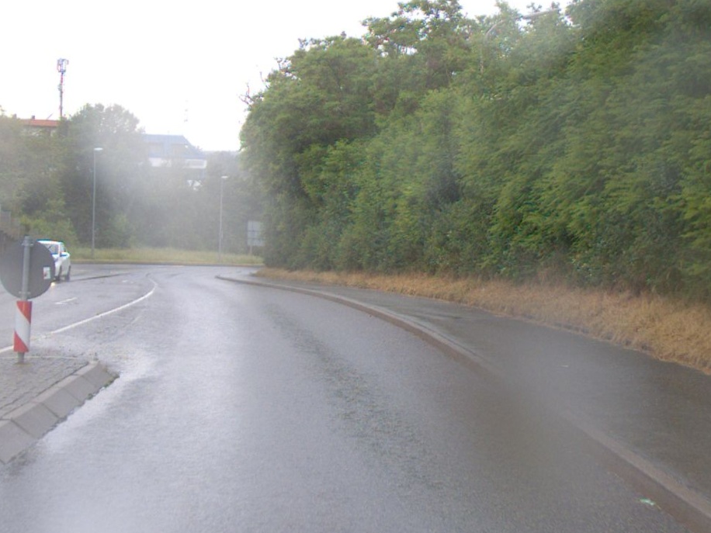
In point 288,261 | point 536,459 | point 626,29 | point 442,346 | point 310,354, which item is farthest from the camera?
point 288,261

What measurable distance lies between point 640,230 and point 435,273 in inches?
553

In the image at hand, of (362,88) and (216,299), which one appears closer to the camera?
(216,299)

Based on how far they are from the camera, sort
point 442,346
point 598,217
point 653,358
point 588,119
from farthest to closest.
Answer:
1. point 588,119
2. point 598,217
3. point 442,346
4. point 653,358

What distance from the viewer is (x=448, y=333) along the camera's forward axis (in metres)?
18.2

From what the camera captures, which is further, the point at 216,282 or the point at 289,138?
the point at 289,138

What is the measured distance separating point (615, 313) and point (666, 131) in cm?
268

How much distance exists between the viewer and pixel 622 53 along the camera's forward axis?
21886mm

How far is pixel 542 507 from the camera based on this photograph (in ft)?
23.7

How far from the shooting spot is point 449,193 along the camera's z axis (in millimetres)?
35738

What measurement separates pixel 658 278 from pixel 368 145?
121ft

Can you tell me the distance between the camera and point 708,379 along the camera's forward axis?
12.4 m

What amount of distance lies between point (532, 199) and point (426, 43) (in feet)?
84.3

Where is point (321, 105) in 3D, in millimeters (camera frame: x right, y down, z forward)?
(-1614, -7252, 59147)

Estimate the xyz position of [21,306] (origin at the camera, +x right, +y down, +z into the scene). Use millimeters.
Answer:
(-3474, 397, 13116)

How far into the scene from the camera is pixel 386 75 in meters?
51.4

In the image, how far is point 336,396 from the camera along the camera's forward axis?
40.1 feet

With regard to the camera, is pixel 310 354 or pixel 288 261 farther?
pixel 288 261

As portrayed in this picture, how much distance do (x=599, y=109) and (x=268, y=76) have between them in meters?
51.3

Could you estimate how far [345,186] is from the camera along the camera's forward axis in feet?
170

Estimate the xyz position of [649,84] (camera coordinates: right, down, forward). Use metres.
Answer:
(4.66, -2.75, 19.72)

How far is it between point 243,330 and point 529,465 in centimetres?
1234

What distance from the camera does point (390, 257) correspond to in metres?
41.7
